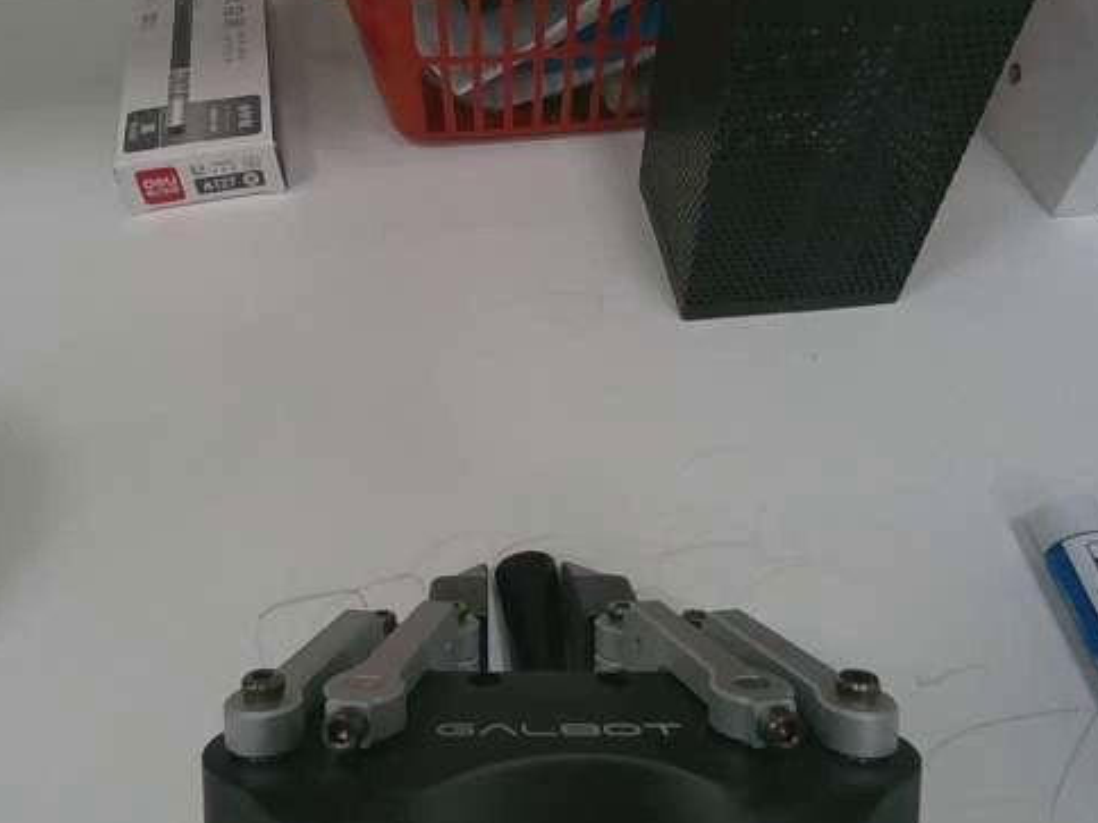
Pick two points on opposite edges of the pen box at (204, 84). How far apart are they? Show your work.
Actual size: about 5.4 cm
Opposite edges: (123, 95), (268, 77)
Size in pixels = sqrt((268 - 123)^2 + (95 - 77)^2) = 146 px
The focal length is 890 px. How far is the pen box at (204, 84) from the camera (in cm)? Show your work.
Distance = focal length * actual size / size in pixels = 890 * 5.4 / 146 = 32.9 cm
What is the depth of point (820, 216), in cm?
25.7
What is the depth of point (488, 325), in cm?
28.3
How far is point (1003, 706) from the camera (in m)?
0.205
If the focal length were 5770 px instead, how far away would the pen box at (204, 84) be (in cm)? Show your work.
Distance = focal length * actual size / size in pixels = 5770 * 5.4 / 146 = 213.4 cm
